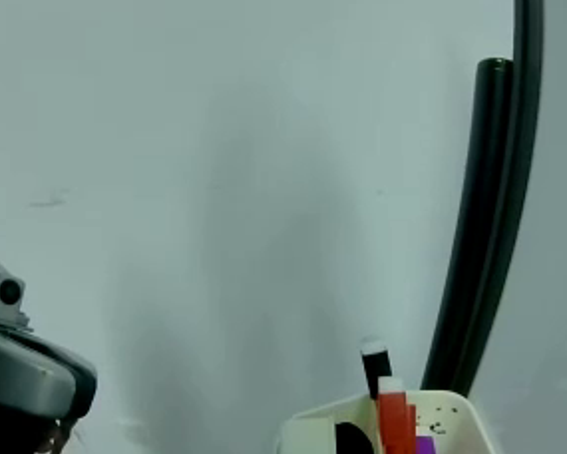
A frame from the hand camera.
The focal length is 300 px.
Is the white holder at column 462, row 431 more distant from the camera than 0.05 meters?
Yes

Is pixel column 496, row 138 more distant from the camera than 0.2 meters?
No

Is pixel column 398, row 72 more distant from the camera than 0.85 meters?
No

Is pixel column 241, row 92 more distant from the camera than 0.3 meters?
Yes

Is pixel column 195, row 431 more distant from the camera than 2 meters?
No

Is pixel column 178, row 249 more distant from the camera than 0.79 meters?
No

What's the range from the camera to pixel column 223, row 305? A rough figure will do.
The distance from the camera to pixel column 223, row 305 is 0.63 meters.

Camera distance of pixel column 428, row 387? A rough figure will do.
The camera is separated from pixel column 428, row 387 by 0.15 meters.

